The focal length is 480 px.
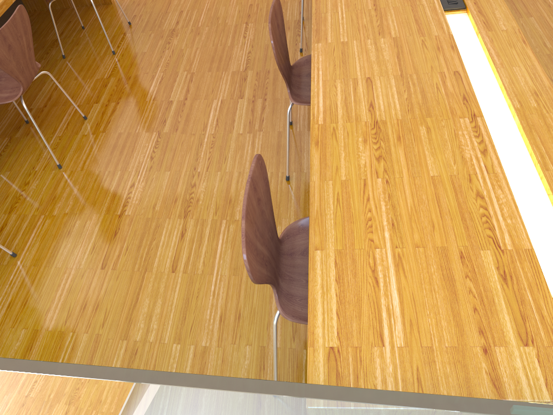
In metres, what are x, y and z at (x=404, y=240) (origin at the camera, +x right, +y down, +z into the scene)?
(0.31, 0.08, 1.17)

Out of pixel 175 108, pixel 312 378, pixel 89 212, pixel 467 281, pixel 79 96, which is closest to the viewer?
pixel 312 378

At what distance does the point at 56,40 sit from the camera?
3480mm

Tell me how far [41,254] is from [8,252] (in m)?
0.13

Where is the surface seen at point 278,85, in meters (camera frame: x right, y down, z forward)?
(0.01, -0.70, 2.75)

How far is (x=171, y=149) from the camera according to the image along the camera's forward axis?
247cm

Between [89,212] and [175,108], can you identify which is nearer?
[89,212]

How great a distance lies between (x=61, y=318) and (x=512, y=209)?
5.34 ft

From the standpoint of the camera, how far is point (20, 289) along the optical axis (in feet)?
6.49

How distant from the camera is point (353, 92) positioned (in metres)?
1.60

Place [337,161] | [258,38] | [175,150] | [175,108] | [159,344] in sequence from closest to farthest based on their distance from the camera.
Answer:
[337,161] < [159,344] < [175,150] < [175,108] < [258,38]

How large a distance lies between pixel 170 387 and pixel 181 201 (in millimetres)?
1450

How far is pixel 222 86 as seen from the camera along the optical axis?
282cm

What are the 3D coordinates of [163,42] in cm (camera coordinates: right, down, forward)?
(-77, -112, 326)

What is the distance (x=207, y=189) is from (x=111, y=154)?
0.64 meters

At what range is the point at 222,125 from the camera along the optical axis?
8.39 feet

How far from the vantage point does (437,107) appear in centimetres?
149

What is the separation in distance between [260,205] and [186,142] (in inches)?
51.4

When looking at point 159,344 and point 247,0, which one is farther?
point 247,0

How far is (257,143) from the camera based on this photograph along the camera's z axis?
2.43 metres

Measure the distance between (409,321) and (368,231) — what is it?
259mm

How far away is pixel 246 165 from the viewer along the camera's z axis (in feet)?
7.63

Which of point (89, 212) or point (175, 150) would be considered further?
point (175, 150)
